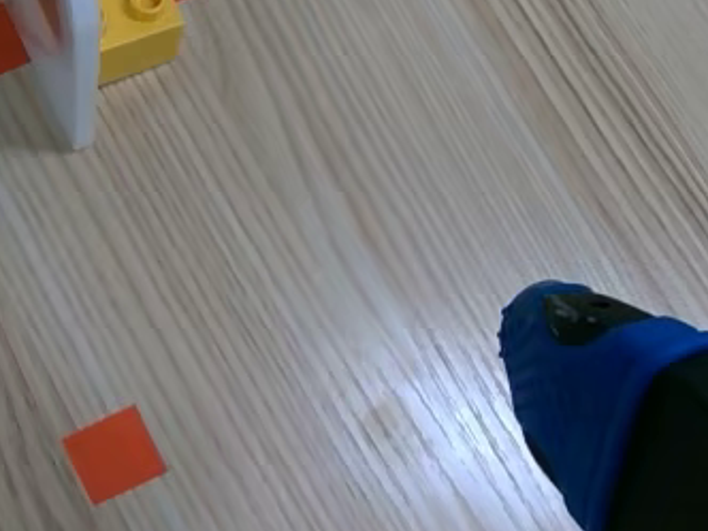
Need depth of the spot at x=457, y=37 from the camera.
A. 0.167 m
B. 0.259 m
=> B
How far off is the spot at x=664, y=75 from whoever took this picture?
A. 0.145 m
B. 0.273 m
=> B
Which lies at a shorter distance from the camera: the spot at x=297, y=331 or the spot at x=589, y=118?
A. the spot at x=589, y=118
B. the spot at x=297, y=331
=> B
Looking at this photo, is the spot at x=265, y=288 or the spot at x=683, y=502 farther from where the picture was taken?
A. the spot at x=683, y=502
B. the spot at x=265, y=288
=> B
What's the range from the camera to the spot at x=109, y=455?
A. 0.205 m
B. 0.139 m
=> A
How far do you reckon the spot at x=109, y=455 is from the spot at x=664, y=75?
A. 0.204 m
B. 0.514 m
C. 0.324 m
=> A
